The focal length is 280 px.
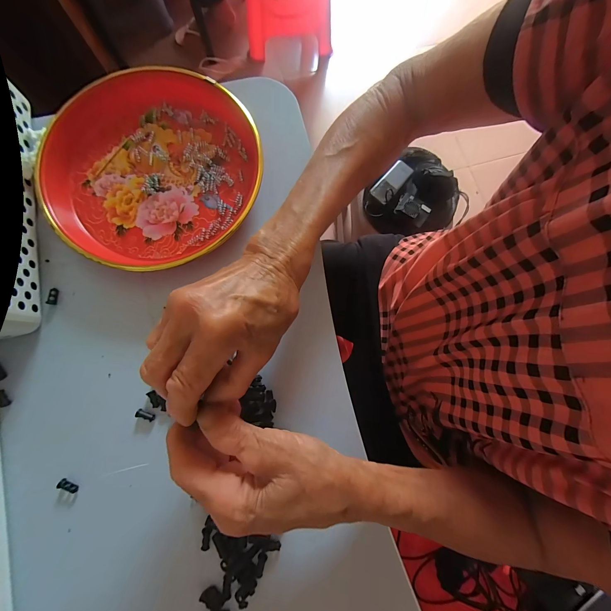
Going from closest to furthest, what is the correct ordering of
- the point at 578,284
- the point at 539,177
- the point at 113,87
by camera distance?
1. the point at 578,284
2. the point at 539,177
3. the point at 113,87

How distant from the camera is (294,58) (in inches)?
49.15

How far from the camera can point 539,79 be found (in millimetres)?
179

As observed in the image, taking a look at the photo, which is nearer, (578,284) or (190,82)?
(578,284)

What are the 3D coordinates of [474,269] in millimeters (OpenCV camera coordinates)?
(137, -29, 228)

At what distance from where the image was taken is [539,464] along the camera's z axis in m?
0.20

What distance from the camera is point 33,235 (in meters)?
0.28

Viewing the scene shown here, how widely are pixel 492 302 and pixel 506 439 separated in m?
0.10

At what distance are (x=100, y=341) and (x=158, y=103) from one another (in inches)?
10.62

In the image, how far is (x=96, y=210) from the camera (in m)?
0.30

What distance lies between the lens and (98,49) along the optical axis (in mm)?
1153

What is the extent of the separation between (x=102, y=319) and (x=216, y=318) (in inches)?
8.20

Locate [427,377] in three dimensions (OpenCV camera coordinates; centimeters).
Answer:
(13.8, 8.1, 31.6)

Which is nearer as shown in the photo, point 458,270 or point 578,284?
point 578,284

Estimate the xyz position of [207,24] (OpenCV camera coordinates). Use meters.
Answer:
(-0.420, -1.198, 1.196)

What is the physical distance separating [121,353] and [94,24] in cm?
155.0

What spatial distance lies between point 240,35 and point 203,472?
167.9 cm

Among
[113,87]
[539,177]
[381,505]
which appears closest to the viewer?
[381,505]

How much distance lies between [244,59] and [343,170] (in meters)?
1.42

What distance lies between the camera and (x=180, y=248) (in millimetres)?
294

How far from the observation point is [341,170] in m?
0.23

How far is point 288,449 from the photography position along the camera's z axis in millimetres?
167

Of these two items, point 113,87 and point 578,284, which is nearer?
point 578,284
